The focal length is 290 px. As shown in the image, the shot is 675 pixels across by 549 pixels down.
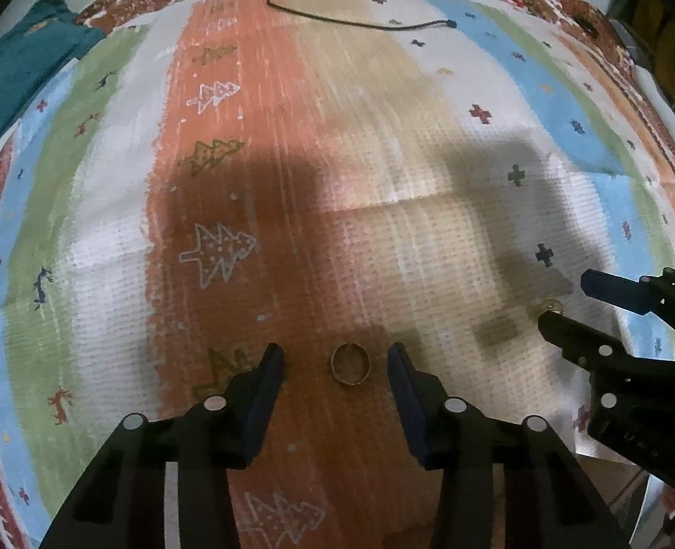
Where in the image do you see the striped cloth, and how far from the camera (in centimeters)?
[376,170], 15.2 centimeters

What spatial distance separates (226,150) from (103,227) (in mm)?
90

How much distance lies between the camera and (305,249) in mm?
137

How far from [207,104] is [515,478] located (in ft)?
0.822

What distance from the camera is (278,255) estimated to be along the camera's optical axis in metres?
0.135

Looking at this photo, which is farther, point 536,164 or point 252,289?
point 536,164

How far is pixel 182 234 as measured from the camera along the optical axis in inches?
5.22

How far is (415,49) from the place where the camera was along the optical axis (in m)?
0.193

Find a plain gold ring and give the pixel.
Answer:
(350, 364)

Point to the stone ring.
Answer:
(549,306)

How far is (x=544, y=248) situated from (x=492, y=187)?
0.051 m

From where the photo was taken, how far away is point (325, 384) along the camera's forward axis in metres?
0.118

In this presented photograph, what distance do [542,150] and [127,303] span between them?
0.296 metres

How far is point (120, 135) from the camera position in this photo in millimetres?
152

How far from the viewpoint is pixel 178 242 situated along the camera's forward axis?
13.1cm

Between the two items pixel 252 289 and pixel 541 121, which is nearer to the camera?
pixel 252 289

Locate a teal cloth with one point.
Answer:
(9, 82)

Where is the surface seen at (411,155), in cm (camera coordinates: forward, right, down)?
(15.6, 4.4, -7.1)

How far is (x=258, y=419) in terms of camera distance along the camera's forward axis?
78 mm

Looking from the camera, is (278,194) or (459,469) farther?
(278,194)

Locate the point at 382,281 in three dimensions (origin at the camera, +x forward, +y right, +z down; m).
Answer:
(0.135, 0.021, 0.003)
